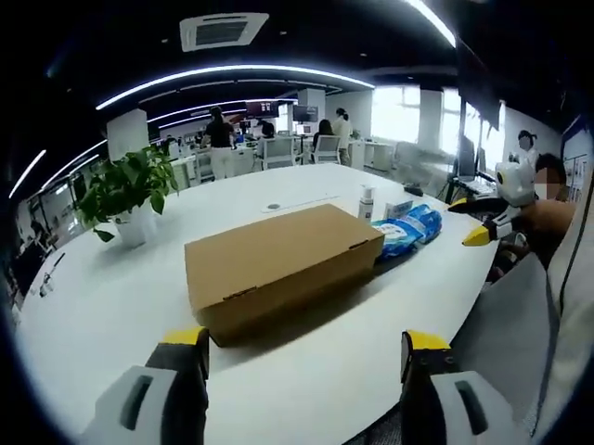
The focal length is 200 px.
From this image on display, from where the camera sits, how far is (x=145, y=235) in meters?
0.46

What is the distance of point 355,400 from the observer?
0.17 metres

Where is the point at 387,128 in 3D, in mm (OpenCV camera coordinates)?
(2104, -2920, 4105)

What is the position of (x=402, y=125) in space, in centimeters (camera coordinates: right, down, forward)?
(238.2, -286.6, 377.2)

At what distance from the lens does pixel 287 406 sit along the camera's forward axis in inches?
6.45

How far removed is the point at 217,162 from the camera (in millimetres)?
2477

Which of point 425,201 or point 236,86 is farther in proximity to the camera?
point 236,86

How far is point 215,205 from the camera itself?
2.209 feet

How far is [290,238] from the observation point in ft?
0.96

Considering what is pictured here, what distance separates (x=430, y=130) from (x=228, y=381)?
506.7 centimetres

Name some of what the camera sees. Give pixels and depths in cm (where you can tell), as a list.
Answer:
- white round table (102, 296)
- closed brown cardboard shoe box (278, 264): 24.3 cm

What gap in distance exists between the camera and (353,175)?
1.02m

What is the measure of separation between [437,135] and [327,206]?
4.65 meters

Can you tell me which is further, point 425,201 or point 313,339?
point 425,201

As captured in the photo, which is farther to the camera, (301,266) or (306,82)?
(306,82)

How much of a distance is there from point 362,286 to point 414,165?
2.90 metres

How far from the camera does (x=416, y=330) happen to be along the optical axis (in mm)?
242

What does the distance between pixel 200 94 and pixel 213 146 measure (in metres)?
3.46
